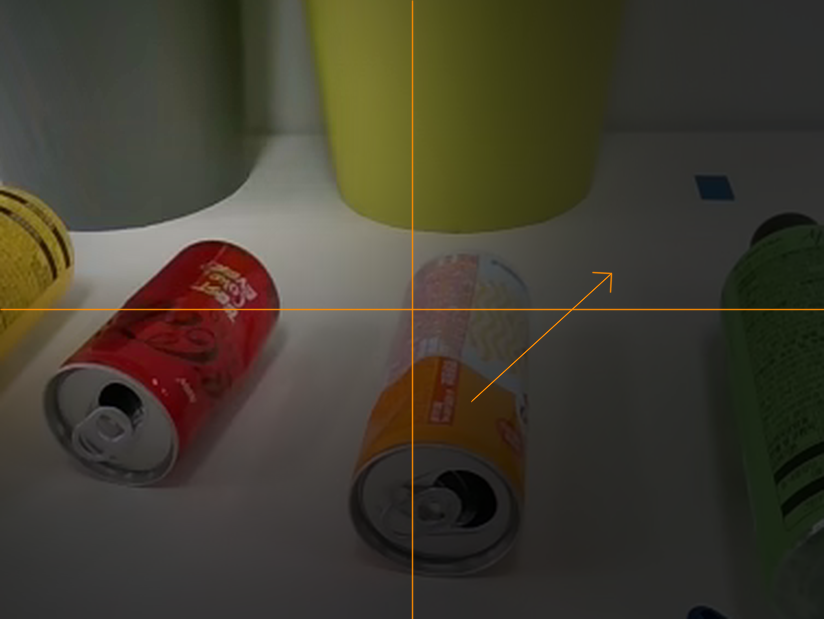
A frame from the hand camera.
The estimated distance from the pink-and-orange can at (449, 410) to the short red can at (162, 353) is 10.9 cm.
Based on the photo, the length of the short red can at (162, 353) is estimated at 11.1 cm.
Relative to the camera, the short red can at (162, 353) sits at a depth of 30.3 cm.
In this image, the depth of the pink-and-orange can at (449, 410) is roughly 25.6 cm.
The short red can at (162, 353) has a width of 5.2 cm.
